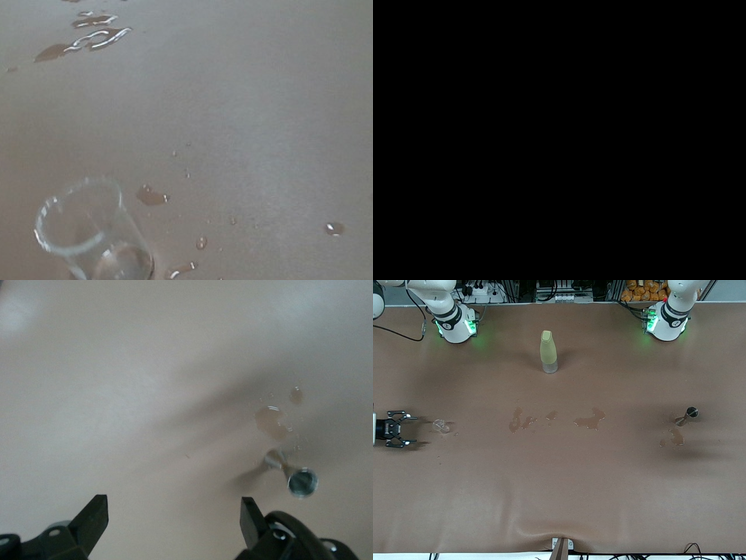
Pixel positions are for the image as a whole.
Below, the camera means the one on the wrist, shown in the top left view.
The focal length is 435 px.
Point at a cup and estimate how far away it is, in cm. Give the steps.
Position in the image: (94, 240)
Opposite edges: (64, 260), (136, 224)
Size in pixels = √((136 - 64)² + (260 - 224)²) = 80 px
True size ≈ 5.2 cm
Distance from the camera = focal length · true size / size in pixels = 435 · 5.2 / 80 = 28.3 cm
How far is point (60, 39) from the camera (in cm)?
54.9
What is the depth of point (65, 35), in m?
0.552
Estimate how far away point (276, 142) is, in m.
0.301
